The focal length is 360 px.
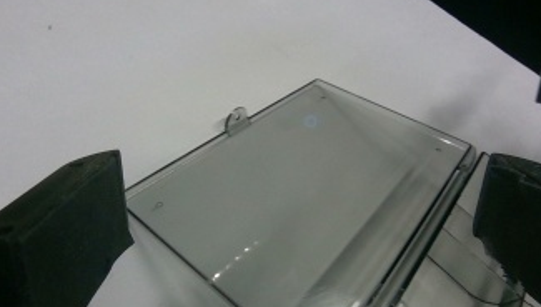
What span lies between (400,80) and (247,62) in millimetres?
151

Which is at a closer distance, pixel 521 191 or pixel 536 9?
pixel 521 191

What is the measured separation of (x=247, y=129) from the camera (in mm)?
241

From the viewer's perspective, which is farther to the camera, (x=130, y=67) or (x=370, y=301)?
(x=130, y=67)

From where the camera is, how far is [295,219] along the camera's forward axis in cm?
21.0

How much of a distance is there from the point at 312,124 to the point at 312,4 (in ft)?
0.58

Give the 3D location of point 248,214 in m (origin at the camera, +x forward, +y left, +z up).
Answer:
(0.202, 0.012, -0.034)

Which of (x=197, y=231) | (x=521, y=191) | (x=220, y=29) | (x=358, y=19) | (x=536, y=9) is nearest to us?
(x=521, y=191)

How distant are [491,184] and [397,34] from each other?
0.36m

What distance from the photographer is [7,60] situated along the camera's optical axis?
212mm

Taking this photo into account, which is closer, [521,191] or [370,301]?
[521,191]

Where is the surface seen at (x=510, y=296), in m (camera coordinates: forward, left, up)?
(0.224, -0.149, -0.088)

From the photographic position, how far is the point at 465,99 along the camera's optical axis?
35.8cm

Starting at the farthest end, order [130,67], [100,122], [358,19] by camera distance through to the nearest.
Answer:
[358,19]
[130,67]
[100,122]

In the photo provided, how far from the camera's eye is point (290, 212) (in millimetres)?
211

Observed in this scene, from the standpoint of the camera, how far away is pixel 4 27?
0.23m

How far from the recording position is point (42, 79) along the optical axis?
0.697 ft

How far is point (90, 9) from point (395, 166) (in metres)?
0.25

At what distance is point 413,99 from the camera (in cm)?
32.7

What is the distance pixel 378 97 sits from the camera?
31.2 cm

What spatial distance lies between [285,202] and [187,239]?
0.06 meters

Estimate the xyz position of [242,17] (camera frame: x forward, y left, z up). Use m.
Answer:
(0.321, 0.025, 0.121)

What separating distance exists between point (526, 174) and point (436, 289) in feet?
0.53
